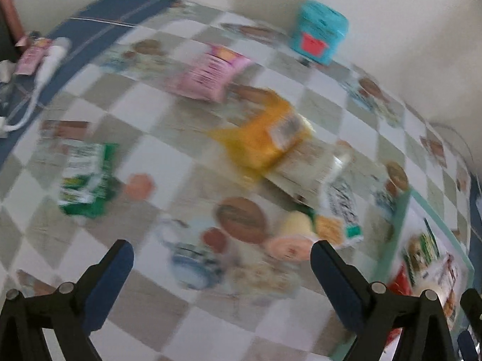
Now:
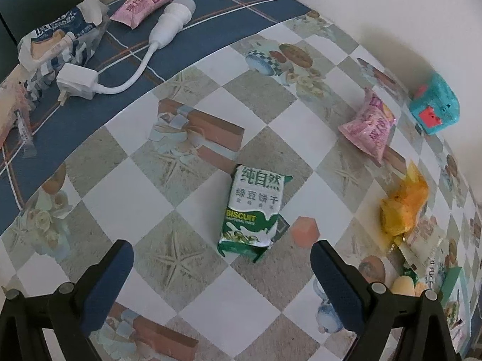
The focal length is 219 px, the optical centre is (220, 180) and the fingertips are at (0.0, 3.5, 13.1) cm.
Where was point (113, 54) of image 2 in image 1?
[19, 99]
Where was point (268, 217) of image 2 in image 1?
[87, 177]
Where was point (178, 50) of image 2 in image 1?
[59, 81]
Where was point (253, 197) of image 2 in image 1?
[78, 166]
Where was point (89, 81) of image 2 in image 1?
[0, 125]
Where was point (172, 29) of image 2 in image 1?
[50, 68]
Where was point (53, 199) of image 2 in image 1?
out of view
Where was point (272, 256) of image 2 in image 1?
[110, 212]
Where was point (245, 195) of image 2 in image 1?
[72, 166]
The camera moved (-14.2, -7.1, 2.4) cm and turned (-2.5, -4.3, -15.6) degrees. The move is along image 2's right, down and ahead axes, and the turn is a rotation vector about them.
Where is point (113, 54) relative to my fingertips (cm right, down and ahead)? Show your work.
Match in image 1: (19, 99)
Lens distortion: too large to triangulate
Depth ~ 23.0 cm
Right of the camera ~ -14.2 cm
Down from the camera ~ -16.9 cm
Offset = (right, down, depth) - fingertips = (-14.2, -16.9, 23.0) - (0.0, 3.5, 13.1) = (-14.2, -20.4, 9.9) cm
Would the fingertips close on that exact spot? no
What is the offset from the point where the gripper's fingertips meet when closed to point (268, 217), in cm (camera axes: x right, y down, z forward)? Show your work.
Match in image 1: (87, 177)
Lens distortion: too large to triangulate
Depth ~ 16.3 cm
Right of the camera = (x - centre x) * depth / focal length = (268 - 220) * 16.3 / 219 = 3.6 cm
Down from the camera = (y - centre y) * depth / focal length = (217 - 180) * 16.3 / 219 = 2.8 cm
Offset = (right, down, depth) - fingertips = (3.6, 2.8, 16.3) - (0.0, 3.5, 13.1) = (3.6, -0.7, 3.2) cm
Would the fingertips close on that exact spot? no
